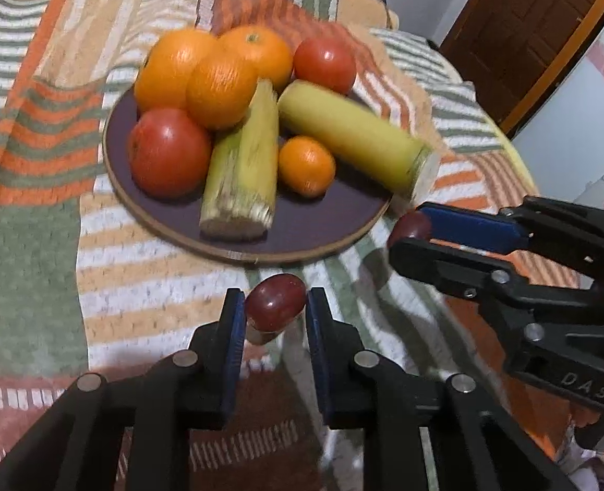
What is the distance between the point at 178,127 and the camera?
0.135 metres

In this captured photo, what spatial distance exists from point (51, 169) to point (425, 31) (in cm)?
231.2

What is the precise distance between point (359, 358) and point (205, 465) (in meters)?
0.082

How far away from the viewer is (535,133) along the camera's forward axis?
97.6cm

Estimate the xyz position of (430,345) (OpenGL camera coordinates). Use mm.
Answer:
(68, -54, -155)

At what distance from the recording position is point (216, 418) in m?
0.067

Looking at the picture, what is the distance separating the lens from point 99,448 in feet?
0.159

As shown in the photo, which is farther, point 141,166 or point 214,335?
point 141,166

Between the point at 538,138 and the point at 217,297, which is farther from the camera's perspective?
the point at 538,138

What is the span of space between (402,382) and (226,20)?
12.80 inches

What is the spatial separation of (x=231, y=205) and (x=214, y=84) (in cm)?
5.6

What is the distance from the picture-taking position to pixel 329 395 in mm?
73

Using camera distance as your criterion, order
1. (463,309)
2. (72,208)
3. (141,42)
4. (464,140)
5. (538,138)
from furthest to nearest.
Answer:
(538,138) → (464,140) → (141,42) → (463,309) → (72,208)

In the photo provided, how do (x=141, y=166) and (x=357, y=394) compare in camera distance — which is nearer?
(x=357, y=394)

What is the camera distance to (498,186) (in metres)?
0.258

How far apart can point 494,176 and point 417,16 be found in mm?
1964

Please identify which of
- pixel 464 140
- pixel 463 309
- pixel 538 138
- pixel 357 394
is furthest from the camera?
pixel 538 138

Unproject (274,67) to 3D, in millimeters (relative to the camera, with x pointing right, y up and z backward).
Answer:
(-17, 120, -193)

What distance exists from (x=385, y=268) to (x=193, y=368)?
12.9 cm

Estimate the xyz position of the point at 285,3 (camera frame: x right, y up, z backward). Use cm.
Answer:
(-1.5, 29.7, -31.4)

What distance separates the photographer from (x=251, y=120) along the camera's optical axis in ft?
0.508

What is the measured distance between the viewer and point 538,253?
133mm

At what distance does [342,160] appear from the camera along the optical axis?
205mm
